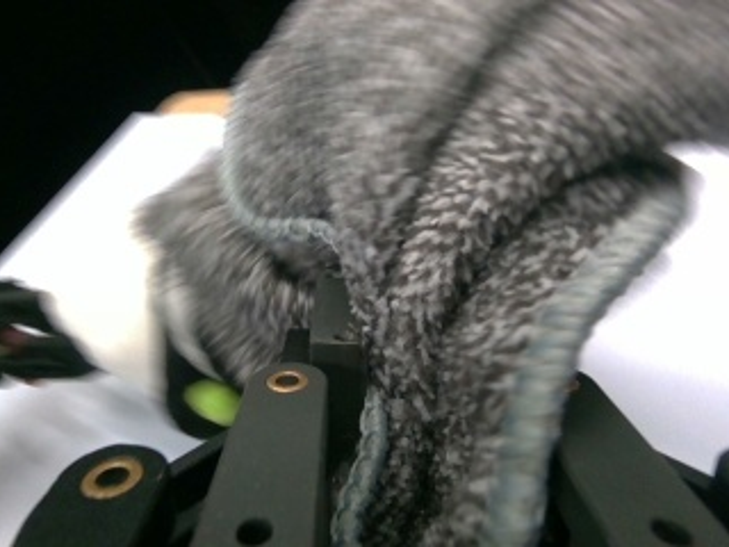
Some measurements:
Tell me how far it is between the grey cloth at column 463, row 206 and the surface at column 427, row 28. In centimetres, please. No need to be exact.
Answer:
3
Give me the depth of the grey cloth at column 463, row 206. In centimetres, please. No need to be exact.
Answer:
7
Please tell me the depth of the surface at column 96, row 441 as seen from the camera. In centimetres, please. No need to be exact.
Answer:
33
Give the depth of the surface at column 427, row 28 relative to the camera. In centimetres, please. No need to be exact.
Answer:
7
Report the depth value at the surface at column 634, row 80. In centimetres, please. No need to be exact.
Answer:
6
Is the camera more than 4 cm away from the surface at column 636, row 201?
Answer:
Yes
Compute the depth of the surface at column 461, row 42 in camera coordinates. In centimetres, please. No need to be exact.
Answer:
7
